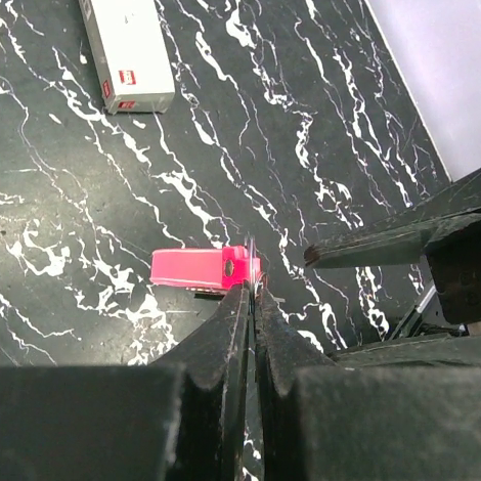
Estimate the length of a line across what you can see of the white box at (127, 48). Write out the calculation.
Physical size: about 5.9 cm
Endpoints: (93, 57), (162, 40)
Apparent size = sqrt((162 - 93)^2 + (57 - 40)^2) = 71 px
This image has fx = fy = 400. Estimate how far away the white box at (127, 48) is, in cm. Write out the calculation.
Depth = focal length * physical size / apparent size = 400 * 5.9 / 71 = 33.2 cm
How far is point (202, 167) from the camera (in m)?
0.39
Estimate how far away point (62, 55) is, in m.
0.33
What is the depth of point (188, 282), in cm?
18.2
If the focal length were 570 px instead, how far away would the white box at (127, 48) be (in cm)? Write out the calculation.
Depth = focal length * physical size / apparent size = 570 * 5.9 / 71 = 47.4 cm
